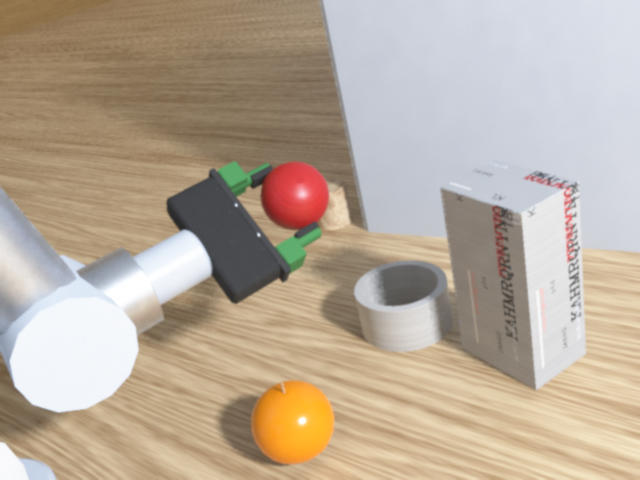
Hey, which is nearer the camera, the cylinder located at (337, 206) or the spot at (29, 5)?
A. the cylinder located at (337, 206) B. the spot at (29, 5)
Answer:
A.
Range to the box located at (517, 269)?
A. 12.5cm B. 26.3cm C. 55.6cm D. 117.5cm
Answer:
C.
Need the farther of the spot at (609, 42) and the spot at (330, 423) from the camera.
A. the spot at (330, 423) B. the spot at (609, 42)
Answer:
B.
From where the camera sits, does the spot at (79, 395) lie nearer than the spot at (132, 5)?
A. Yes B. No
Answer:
A.
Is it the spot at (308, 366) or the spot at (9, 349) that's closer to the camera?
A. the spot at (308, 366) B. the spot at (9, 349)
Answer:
B.
